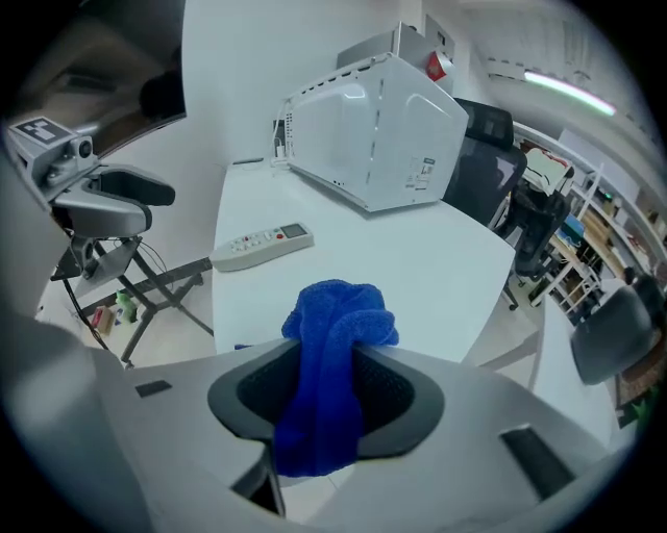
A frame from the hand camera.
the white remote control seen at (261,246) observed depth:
6.9 inches
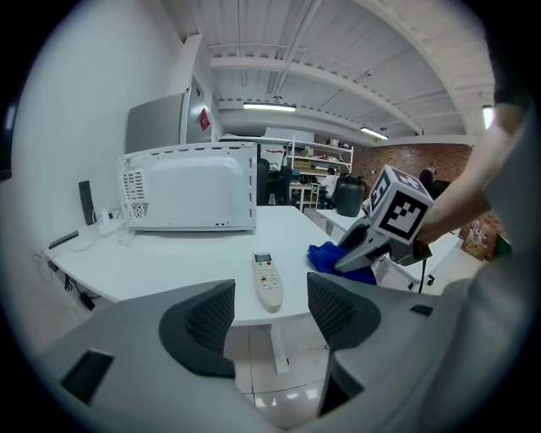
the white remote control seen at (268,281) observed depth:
8.0 inches
